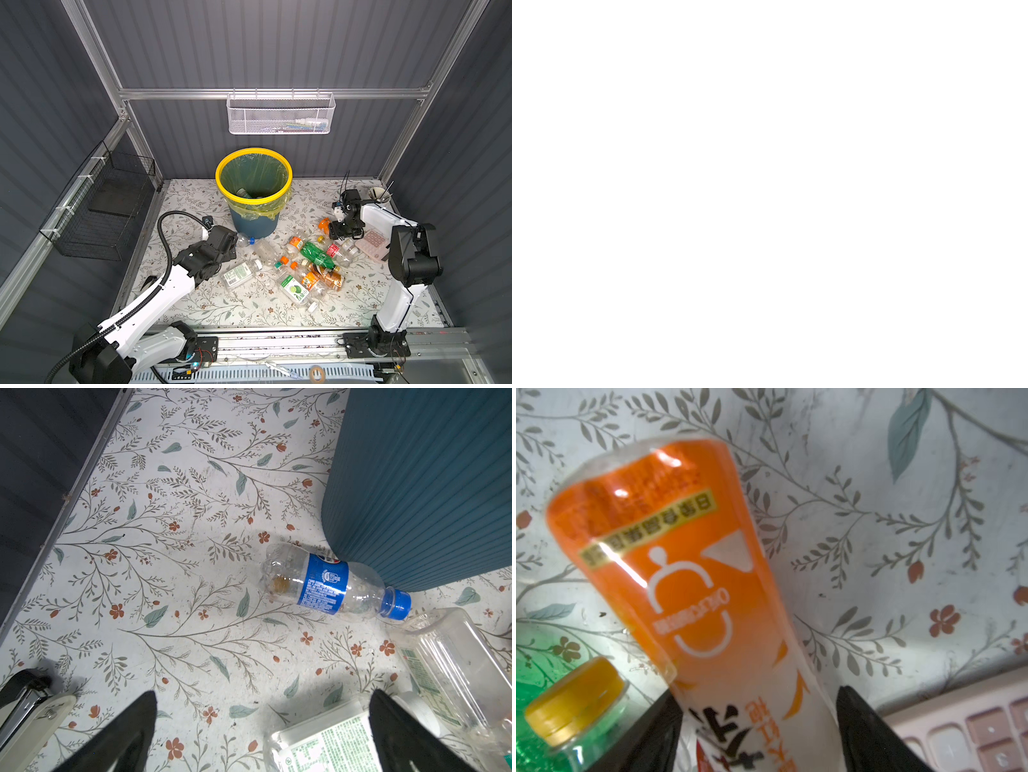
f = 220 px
1. How far ahead of your fingertips is the blue-label bottle near (323, 584), counting only the way the gripper faces in cm? Leave out the unit.
12.8
2. Whether the blue-label bottle near (323, 584) is to the gripper's right.
Yes.
